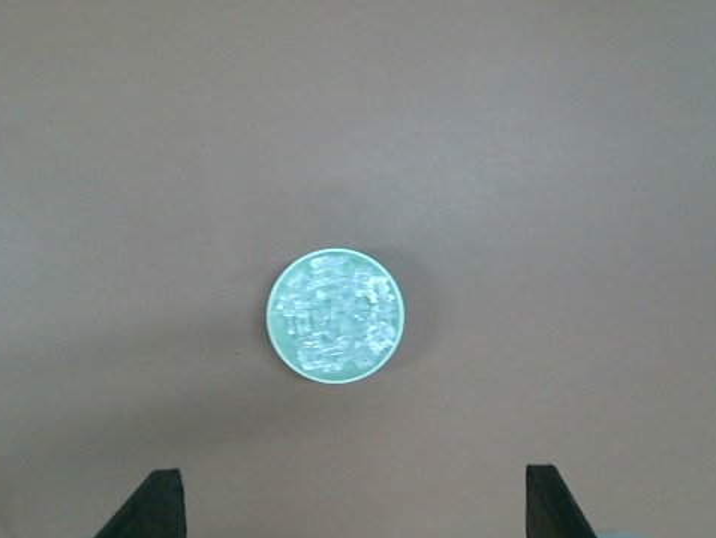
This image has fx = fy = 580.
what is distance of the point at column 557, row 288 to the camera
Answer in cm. Around 62.9 centimetres.
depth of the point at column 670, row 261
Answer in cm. Roughly 62.7 centimetres.
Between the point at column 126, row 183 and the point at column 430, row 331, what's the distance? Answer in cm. Roughly 35.9 centimetres.
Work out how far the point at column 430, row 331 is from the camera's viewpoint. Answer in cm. About 63.1 centimetres from the camera.
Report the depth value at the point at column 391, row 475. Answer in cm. The camera is 64.0 centimetres from the point at column 391, row 475.
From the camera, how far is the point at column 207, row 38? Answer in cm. It's 61.3 centimetres away.
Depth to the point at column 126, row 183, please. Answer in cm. Roughly 62.2 centimetres.
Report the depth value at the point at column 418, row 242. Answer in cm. Roughly 62.5 centimetres from the viewpoint.
